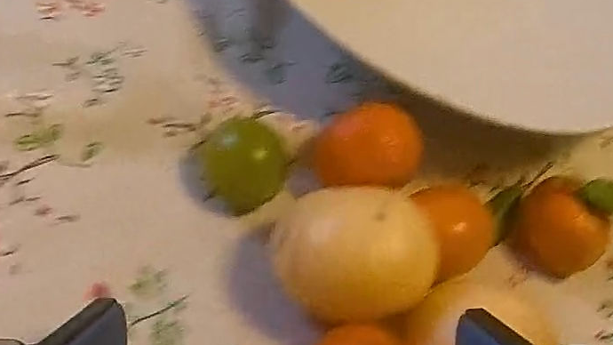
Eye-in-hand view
If the photo were flipped upside down, which of the green fruit at x=243, y=157 or the pale yellow fruit at x=352, y=253 would end up nearer the top edge?
the pale yellow fruit
Which object has less sideways clearance from the picture's right border, the green fruit at x=243, y=157 or the pale yellow fruit at x=352, y=253?
the pale yellow fruit
